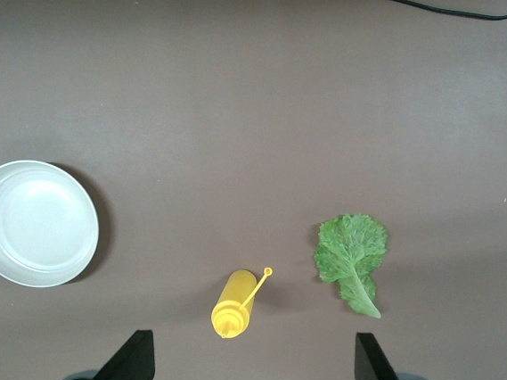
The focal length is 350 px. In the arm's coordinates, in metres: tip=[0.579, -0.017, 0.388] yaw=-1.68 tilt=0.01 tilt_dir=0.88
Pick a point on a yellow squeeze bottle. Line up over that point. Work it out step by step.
Yellow squeeze bottle: pixel (233, 308)
Where the gripper would land: (273, 225)
Offset right in the image: about -0.047 m
Offset up in the image: about -0.082 m
Image right, in the arm's axes = (cos(yaw), sin(yaw)) = (cos(-1.68), sin(-1.68)) = (-0.109, -0.994)
Image up, in the arm's axes = (-sin(yaw), cos(yaw)) = (0.994, -0.109)
Move = offset right * image right + offset up * image up = -0.047 * (-0.109, -0.994) + (-0.082) * (0.994, -0.109) = (-0.076, 0.056) m
Goal = tip + move = (0.579, -0.017) + (-0.076, 0.056) = (0.503, 0.039) m
Length of the move = sqrt((-0.076)^2 + 0.056^2) = 0.094 m
Lined up already (within 0.02 m)? 0.094 >= 0.02, so no
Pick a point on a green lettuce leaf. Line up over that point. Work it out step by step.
Green lettuce leaf: pixel (352, 247)
Where the gripper would land: (273, 225)
Offset right in the image: about 0.123 m
Offset up in the image: about -0.034 m
Image right, in the arm's axes = (cos(yaw), sin(yaw)) = (cos(-1.68), sin(-1.68)) = (-0.109, -0.994)
Image up, in the arm's axes = (-sin(yaw), cos(yaw)) = (0.994, -0.109)
Move = offset right * image right + offset up * image up = 0.123 * (-0.109, -0.994) + (-0.034) * (0.994, -0.109) = (-0.047, -0.119) m
Goal = tip + move = (0.579, -0.017) + (-0.047, -0.119) = (0.532, -0.136) m
Length of the move = sqrt((-0.047)^2 + (-0.119)^2) = 0.128 m
Lined up already (within 0.02 m)? 0.128 >= 0.02, so no
